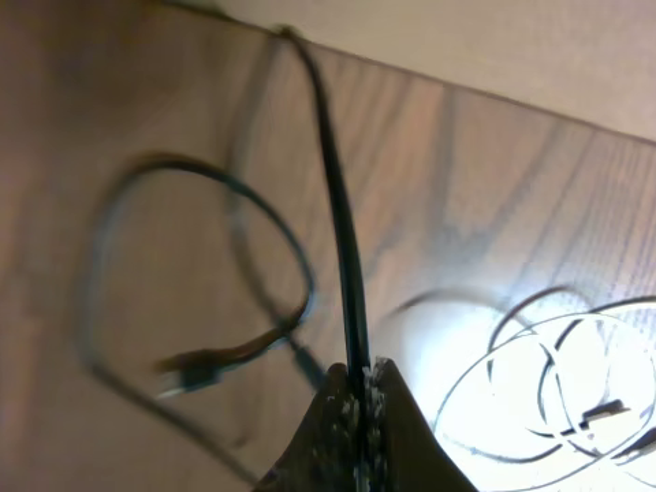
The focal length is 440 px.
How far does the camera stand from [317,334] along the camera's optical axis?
9.74 inches

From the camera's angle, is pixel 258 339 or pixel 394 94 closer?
pixel 394 94

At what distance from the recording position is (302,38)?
223 mm

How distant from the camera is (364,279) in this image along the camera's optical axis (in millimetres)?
242

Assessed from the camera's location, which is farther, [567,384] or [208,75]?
[567,384]

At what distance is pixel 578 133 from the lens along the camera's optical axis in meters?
0.228

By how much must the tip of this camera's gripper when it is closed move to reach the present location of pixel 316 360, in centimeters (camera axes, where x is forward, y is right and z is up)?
(15.5, -1.1, -3.0)

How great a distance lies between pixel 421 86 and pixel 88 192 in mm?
182

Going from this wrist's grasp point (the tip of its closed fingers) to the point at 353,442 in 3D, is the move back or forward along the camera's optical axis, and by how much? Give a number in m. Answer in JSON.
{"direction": "back", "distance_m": 0.031}

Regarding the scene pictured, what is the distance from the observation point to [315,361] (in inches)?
9.84

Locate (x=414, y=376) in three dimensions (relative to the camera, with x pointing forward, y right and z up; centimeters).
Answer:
(25.1, 5.0, -7.4)

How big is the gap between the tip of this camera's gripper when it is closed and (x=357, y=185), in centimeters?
15.5

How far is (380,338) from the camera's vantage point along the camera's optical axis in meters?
0.247

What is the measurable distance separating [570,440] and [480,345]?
8.4cm

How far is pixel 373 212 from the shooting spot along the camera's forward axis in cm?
23.6

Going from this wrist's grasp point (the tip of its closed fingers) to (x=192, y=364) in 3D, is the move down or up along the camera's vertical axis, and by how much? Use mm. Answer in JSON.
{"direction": "down", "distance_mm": 31}

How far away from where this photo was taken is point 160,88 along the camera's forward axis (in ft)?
0.748

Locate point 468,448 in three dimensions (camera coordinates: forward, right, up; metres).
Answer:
(0.258, 0.083, -0.120)

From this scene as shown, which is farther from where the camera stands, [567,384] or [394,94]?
[567,384]

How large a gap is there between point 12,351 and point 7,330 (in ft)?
0.042

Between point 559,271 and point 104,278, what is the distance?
9.80 inches

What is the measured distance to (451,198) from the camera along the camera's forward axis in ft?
0.769

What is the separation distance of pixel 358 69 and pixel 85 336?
8.09 inches

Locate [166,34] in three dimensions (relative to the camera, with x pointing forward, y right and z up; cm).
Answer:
(22.4, -8.0, 10.5)

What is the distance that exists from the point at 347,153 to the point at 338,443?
186mm
